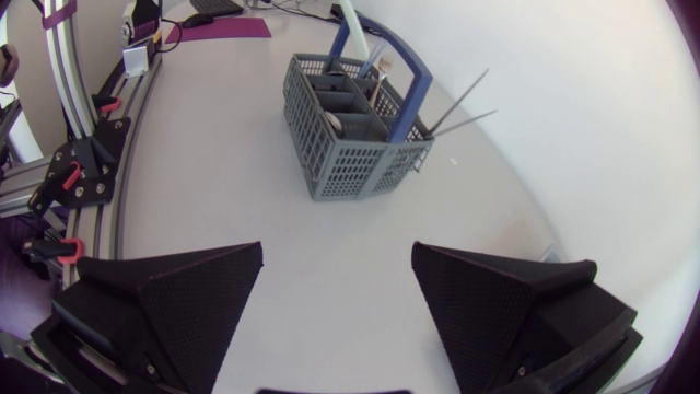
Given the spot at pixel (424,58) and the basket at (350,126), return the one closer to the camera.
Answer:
the basket at (350,126)
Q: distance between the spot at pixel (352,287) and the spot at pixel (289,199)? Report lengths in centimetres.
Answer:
14.2 centimetres
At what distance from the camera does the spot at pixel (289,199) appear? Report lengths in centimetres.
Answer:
33.2 centimetres
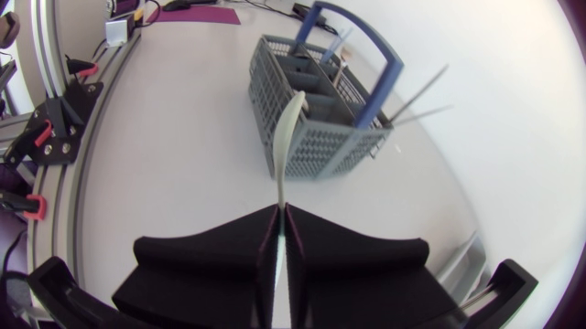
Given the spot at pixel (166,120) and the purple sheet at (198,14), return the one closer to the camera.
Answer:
the spot at pixel (166,120)
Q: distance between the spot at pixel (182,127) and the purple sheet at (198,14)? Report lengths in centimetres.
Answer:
61.7 centimetres
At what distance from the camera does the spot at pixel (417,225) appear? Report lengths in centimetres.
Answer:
32.8 centimetres
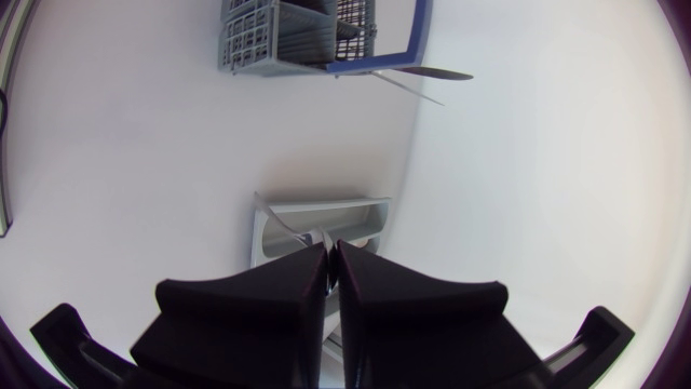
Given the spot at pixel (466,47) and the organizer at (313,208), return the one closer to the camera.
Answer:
the organizer at (313,208)
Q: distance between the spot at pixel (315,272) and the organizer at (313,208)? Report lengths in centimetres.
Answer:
31.5 centimetres
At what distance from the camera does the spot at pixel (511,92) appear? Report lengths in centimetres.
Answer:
54.7 centimetres
